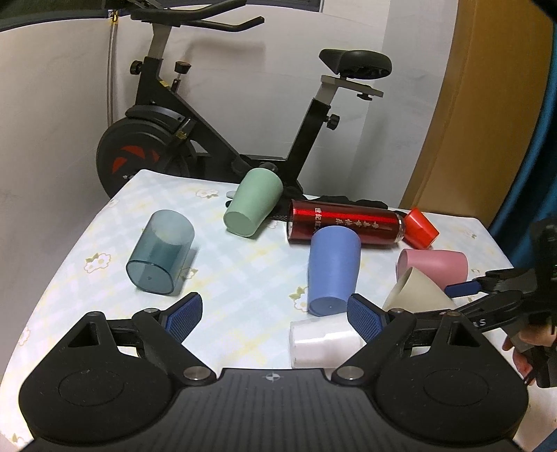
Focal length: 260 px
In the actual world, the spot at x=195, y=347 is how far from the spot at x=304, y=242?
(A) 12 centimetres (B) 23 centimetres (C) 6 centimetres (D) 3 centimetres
B

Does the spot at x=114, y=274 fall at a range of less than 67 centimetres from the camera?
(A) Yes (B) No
A

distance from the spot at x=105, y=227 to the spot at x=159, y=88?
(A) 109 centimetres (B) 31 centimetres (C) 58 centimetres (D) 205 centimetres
C

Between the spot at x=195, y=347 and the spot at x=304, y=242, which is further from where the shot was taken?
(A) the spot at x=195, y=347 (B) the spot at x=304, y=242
B

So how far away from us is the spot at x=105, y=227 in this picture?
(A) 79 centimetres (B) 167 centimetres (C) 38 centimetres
C

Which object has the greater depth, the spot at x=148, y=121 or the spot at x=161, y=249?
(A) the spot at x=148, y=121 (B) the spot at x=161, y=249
A

